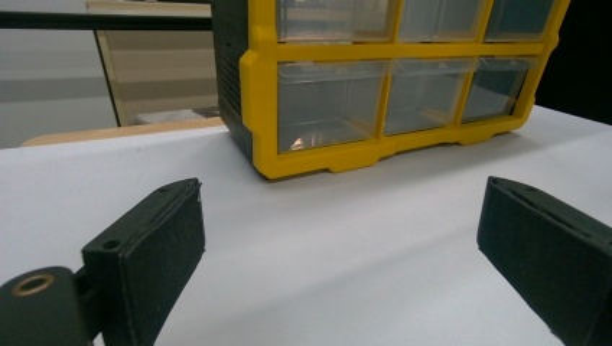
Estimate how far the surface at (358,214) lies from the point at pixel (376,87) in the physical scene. They're about 128 mm apart.
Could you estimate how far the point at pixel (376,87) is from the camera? It's roughly 302 mm from the lens.
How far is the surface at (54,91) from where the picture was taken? Estimated at 1108 mm.
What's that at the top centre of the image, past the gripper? It's a small-parts drawer unit with a yellow front frame and see-through drawers.
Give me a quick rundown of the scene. Two dark gripper fingers are open over a white work surface. Behind them is a yellow and black storage unit with clear drawers, tilted in the frame. The background has a pale wall or panel on the left and a dark area on the right.
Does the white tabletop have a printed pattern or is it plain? It's plain, with only soft shadows across it.
